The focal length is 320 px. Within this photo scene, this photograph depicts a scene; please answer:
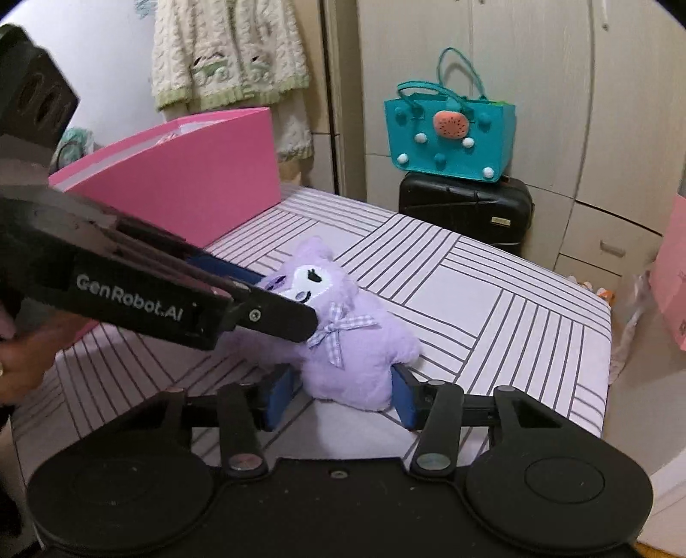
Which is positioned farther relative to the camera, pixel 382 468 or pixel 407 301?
pixel 407 301

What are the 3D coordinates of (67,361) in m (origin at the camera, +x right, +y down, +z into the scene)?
(-0.204, 0.049, 0.173)

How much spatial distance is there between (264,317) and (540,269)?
0.227 metres

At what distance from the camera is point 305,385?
0.150 meters

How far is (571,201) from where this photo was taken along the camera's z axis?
70.7 centimetres

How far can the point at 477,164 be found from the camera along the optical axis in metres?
0.655

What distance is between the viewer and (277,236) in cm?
28.4

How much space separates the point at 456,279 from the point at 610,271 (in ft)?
3.022

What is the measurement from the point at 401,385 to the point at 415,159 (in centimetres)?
74.0

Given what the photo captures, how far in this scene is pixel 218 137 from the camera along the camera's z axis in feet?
0.793

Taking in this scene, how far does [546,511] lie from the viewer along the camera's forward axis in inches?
1.50

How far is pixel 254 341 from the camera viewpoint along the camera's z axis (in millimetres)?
157

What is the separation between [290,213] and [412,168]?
1.814 feet

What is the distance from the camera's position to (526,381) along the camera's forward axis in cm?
15.2

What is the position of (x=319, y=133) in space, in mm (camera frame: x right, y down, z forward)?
(-74, -649, 1155)

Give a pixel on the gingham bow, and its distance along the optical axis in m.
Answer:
[333, 328], 0.150 m

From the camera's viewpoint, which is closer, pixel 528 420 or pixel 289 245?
pixel 528 420

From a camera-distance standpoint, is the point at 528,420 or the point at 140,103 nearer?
the point at 528,420
